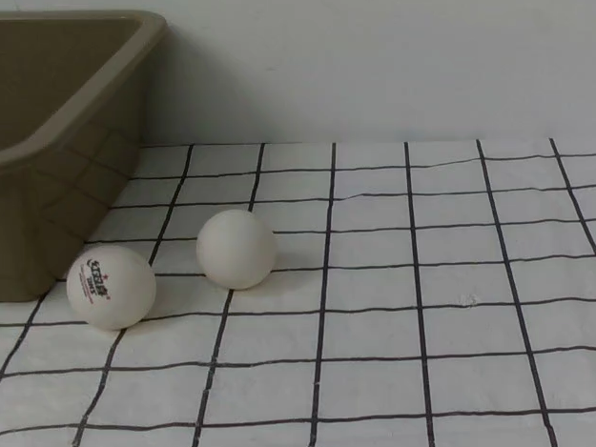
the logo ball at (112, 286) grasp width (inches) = 1.6
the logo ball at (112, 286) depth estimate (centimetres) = 39.8
